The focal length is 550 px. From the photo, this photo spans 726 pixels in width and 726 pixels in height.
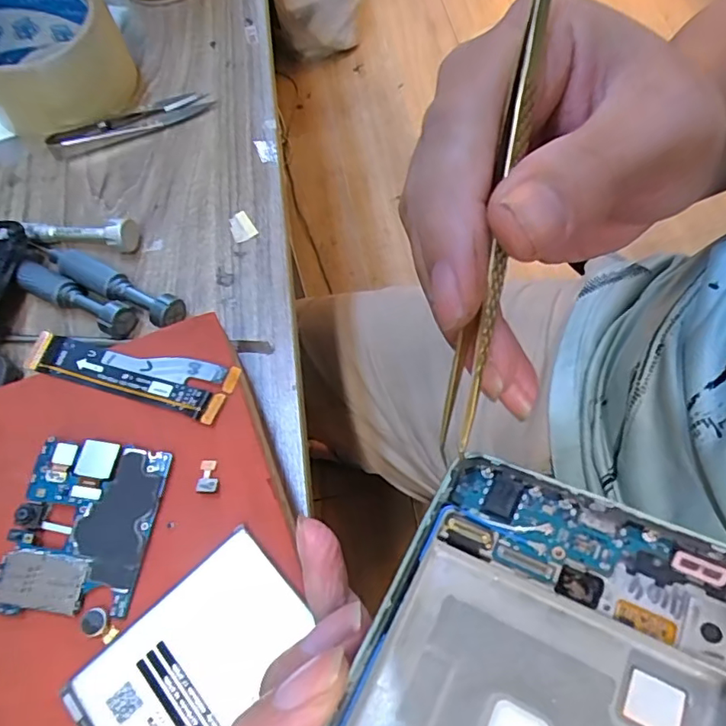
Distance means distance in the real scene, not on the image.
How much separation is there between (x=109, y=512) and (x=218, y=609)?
5.5 centimetres

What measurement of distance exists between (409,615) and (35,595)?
141 millimetres

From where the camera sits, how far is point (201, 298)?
0.954 ft

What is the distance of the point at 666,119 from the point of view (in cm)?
13.3

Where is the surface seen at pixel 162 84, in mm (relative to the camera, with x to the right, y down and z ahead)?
(-135, -188, 368)

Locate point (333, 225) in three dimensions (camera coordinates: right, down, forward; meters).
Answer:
(-0.070, -0.328, 1.298)

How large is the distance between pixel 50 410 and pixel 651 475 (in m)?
0.314

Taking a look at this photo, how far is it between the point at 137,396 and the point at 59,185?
0.612 ft

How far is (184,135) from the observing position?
34.3cm

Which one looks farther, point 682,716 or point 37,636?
point 37,636

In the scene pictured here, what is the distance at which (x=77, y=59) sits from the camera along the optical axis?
1.046 ft

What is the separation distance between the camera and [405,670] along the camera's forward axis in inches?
4.68

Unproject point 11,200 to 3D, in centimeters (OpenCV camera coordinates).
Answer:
(-21.4, -9.9, 33.2)

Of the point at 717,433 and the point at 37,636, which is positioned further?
the point at 717,433

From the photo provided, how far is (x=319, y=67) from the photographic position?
1.537m

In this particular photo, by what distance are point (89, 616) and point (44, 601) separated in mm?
17

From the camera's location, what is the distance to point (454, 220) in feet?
0.417

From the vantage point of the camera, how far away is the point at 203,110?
0.353 metres

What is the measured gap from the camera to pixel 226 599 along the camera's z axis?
0.184m

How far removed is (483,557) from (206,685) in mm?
106

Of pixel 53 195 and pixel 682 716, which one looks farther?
pixel 53 195

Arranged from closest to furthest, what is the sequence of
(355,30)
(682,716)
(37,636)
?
(682,716)
(37,636)
(355,30)

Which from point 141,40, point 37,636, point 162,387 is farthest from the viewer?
point 141,40
